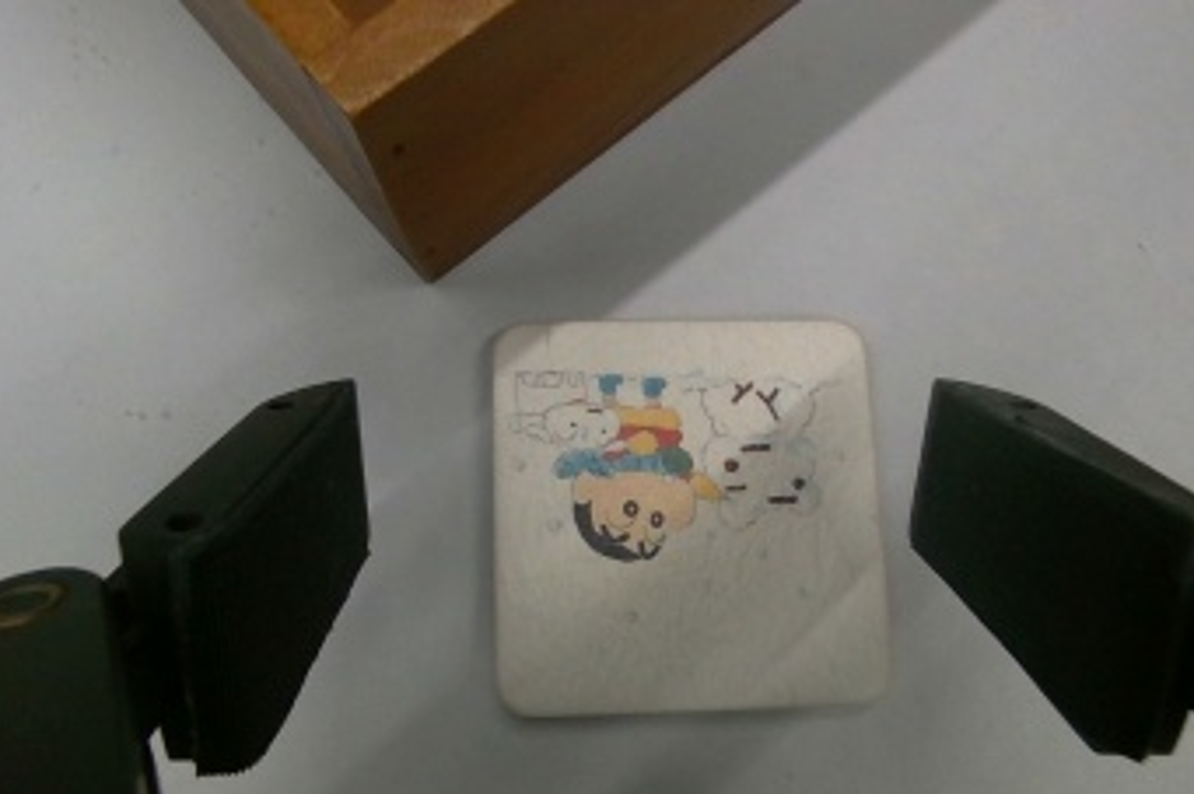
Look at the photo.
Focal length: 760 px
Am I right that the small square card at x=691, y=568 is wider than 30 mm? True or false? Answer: true
